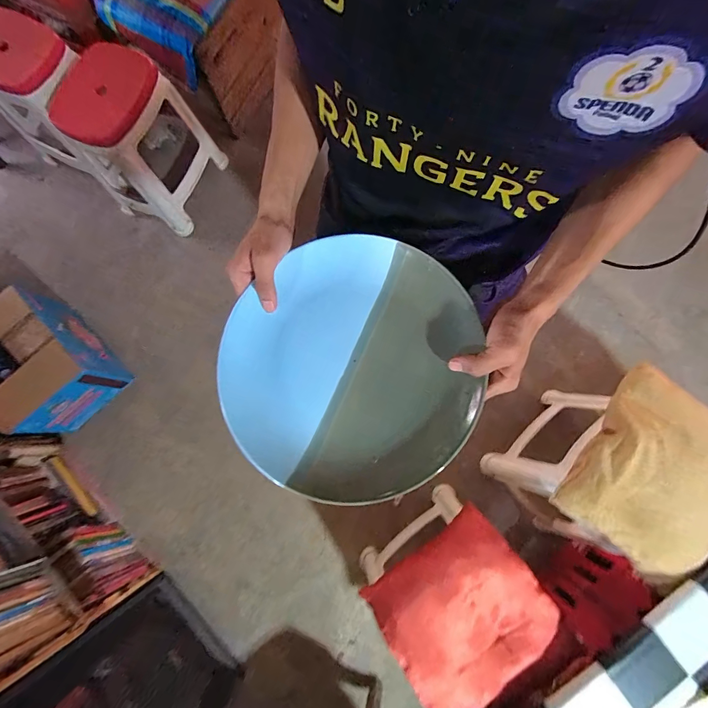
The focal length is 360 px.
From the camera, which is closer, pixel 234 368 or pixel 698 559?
pixel 234 368

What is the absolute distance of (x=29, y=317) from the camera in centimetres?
108.1

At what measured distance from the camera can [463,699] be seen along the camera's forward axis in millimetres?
715

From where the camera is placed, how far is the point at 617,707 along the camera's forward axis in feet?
2.166

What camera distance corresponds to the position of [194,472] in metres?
1.286

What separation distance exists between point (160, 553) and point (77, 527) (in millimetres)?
258

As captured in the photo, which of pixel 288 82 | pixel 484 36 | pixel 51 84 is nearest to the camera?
pixel 484 36

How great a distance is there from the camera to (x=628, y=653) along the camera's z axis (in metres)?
0.674

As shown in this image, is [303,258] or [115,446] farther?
[115,446]

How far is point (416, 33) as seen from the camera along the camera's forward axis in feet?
0.689

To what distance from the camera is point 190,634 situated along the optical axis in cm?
106.0

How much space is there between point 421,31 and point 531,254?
0.891 feet

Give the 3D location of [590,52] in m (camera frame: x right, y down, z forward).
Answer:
(0.125, -0.159, 0.188)

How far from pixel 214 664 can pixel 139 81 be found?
176.2 cm

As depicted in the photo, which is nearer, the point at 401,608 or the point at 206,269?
the point at 401,608

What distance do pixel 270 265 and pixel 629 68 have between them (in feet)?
0.986

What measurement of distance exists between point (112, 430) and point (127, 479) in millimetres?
179

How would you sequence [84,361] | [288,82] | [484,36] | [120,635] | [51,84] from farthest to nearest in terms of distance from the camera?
[51,84] → [84,361] → [120,635] → [288,82] → [484,36]

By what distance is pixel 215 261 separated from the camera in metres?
1.496

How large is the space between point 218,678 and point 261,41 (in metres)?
2.159

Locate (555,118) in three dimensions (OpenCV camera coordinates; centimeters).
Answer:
(13.1, -15.4, 23.2)

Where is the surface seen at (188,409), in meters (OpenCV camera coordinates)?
(-0.635, 0.213, 1.363)

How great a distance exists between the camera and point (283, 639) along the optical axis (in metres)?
1.184
